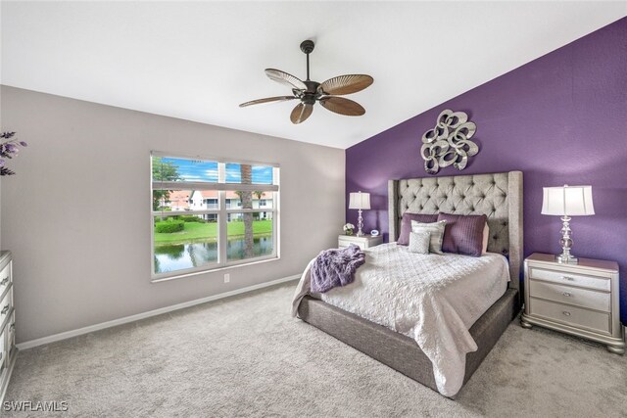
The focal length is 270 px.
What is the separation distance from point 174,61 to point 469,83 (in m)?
3.28

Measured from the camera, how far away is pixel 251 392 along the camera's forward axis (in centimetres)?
183

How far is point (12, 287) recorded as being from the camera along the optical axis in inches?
89.1

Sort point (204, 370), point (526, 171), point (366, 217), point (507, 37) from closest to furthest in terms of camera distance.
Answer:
point (204, 370), point (507, 37), point (526, 171), point (366, 217)

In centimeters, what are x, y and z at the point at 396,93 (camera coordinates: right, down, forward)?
(102, -143, 331)

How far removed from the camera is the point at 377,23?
7.15 feet

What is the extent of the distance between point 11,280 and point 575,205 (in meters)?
4.86

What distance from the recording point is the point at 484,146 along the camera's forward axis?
132 inches

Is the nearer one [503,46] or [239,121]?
[503,46]

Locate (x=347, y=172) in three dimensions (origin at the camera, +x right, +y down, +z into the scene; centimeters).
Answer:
(65, -70, 514)

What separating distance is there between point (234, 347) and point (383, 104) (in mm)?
3298

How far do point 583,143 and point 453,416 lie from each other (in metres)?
2.88

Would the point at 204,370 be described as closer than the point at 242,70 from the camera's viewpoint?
Yes

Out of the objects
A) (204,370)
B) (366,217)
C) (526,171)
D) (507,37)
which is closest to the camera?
(204,370)

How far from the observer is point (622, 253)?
8.22ft

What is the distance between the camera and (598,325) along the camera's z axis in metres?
2.29

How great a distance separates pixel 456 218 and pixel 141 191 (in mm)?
3663

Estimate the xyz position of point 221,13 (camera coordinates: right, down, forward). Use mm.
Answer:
(-646, -1383, 1891)

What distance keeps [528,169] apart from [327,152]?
289 centimetres

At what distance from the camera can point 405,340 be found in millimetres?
1932

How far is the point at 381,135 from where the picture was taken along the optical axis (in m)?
4.48

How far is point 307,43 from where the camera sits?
2.25m
